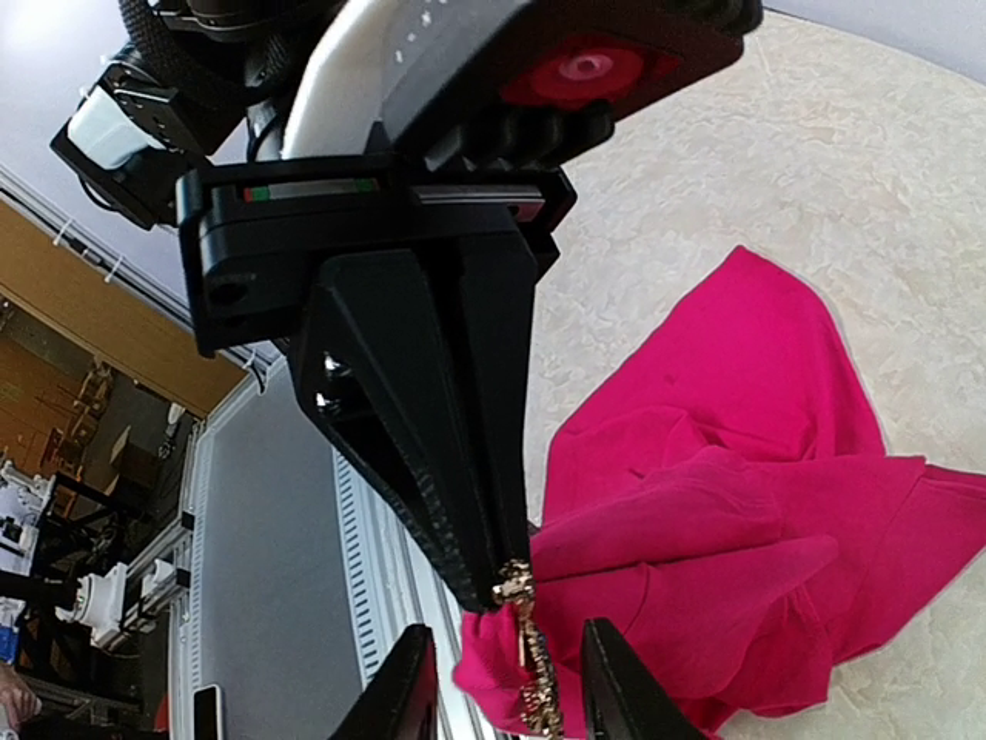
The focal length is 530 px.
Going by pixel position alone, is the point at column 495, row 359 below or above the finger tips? Above.
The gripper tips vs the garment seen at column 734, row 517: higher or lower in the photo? Lower.
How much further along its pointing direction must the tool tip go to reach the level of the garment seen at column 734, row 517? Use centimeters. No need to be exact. 6 cm.
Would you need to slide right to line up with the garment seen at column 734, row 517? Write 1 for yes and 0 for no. 1
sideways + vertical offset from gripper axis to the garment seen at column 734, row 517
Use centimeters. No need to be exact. 8 cm to the right, then 2 cm down.
